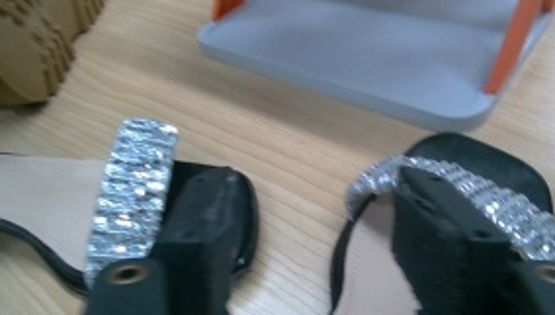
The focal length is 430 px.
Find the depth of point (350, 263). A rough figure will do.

Approx. 7 in

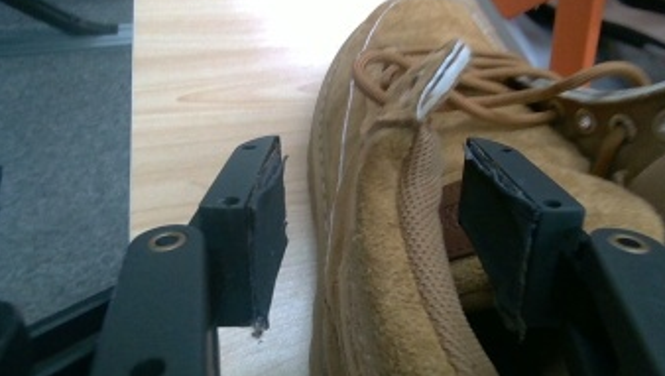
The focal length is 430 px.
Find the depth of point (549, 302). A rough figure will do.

Approx. 3 in

